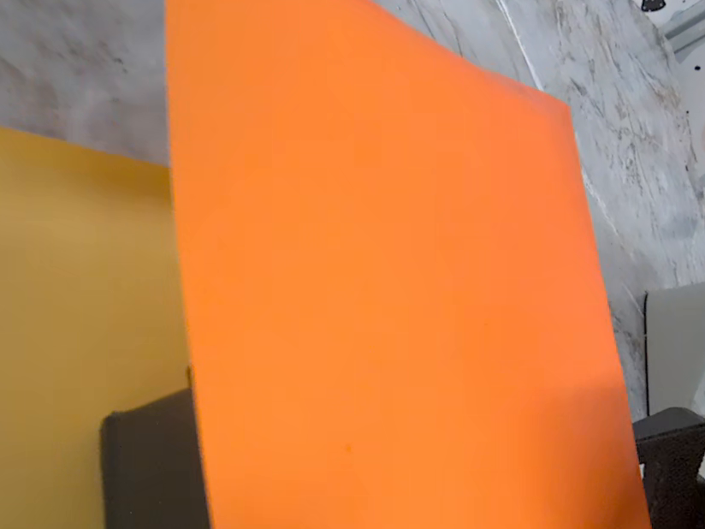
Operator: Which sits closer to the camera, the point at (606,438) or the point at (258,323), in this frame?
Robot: The point at (258,323).
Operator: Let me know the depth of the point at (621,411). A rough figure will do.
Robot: 155 mm.
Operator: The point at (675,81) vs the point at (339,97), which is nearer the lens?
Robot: The point at (339,97).
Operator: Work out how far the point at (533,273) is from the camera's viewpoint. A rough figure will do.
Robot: 142 mm.
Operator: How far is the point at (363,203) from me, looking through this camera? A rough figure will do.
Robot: 105 mm.
